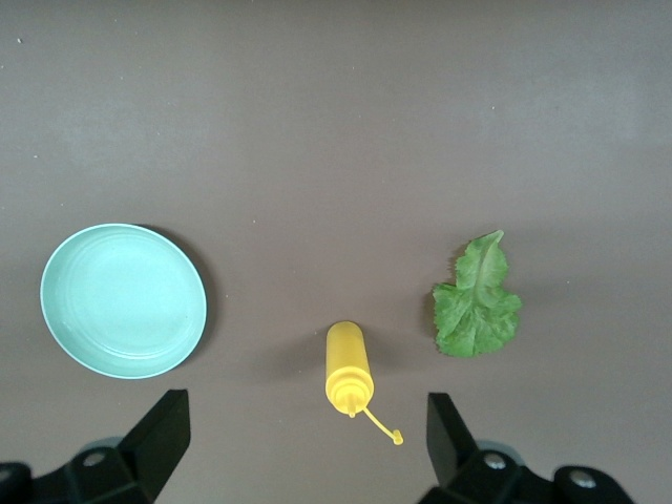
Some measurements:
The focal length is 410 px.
Q1. Is the green lettuce leaf located at column 479, row 298 to be moved right or left in the image to line up with the gripper, which stays still?
A1. Left.

Q2. From the camera's view, compared with the green lettuce leaf located at column 479, row 298, is the mint-green plate located at column 123, row 298 right or left?
A2. Left.

Q3. From the camera's view, is the yellow squeeze bottle located at column 349, row 369 positioned to the right of the gripper? Reply YES or NO.
A3. YES.

